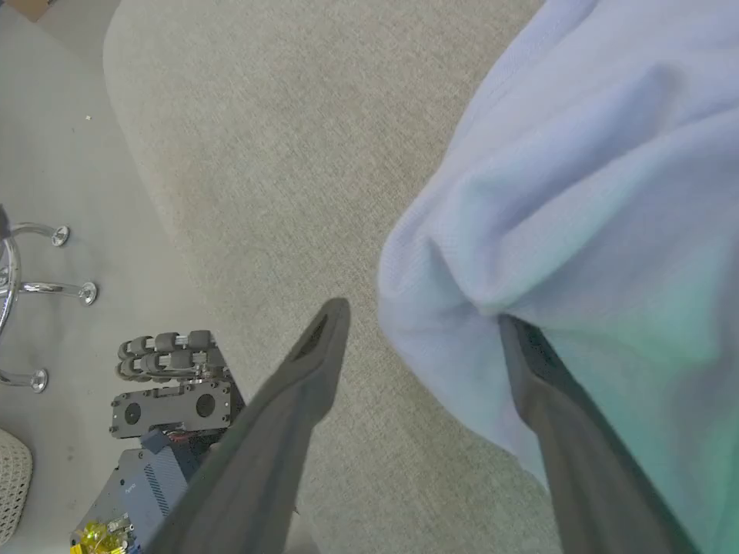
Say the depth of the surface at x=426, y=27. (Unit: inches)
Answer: About 6.5 inches
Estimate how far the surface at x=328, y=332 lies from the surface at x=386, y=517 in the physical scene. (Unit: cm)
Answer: About 7.3 centimeters
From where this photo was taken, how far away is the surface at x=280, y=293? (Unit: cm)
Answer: About 15.9 centimeters
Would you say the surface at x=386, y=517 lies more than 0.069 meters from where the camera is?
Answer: Yes
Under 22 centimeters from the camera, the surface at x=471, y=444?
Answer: Yes
